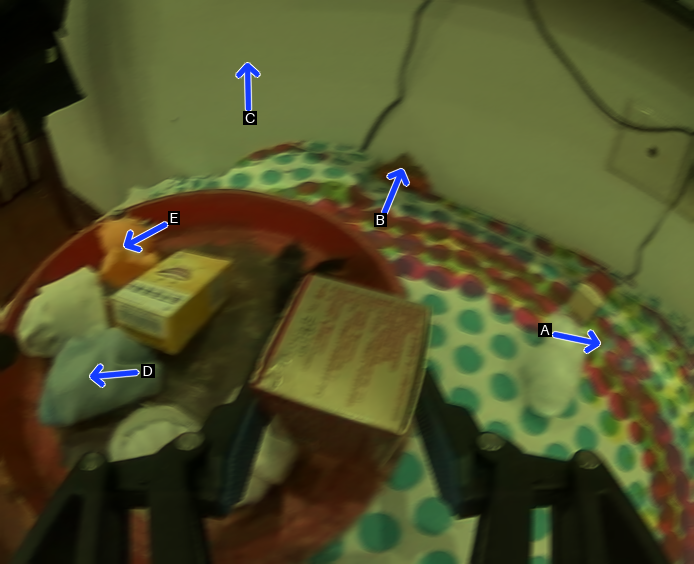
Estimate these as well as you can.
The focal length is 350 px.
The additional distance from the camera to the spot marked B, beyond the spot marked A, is 15.3 cm.
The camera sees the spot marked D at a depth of 15.7 cm.
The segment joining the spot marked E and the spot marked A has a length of 41.9 cm.
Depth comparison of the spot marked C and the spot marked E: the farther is the spot marked C.
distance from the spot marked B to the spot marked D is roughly 38.3 cm
